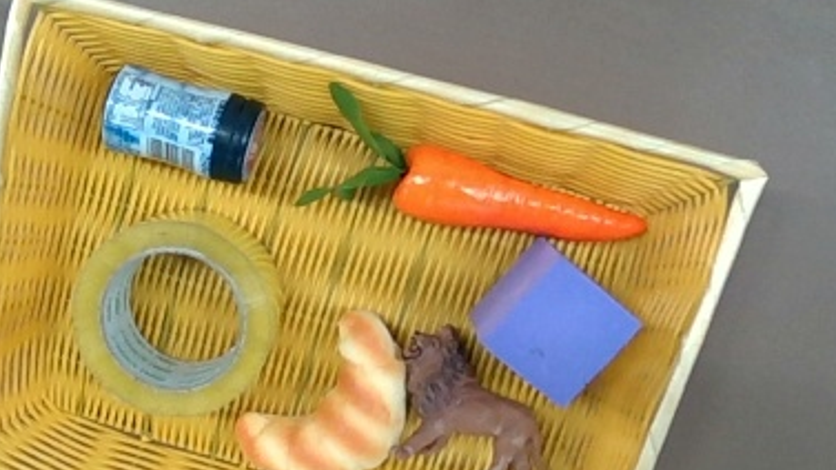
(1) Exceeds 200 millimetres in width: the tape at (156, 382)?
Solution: no
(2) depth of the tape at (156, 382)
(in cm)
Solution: 48.8
